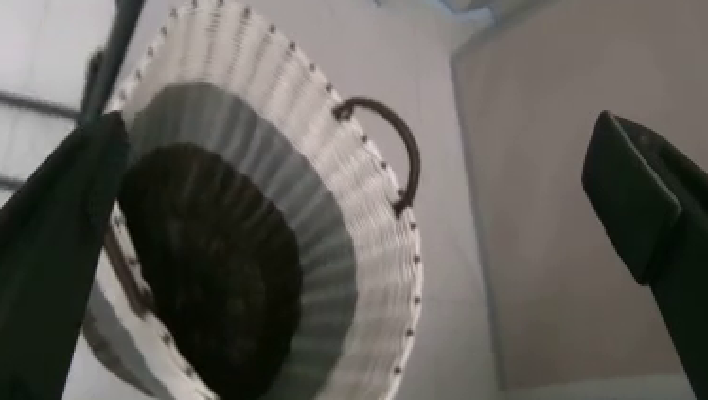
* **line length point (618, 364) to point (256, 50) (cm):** 80.5
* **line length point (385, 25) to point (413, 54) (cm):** 9.6
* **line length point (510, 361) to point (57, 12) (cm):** 108.6
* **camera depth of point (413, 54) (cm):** 145.8
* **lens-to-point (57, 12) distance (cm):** 103.8
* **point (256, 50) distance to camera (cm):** 74.8
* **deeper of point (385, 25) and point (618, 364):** point (385, 25)
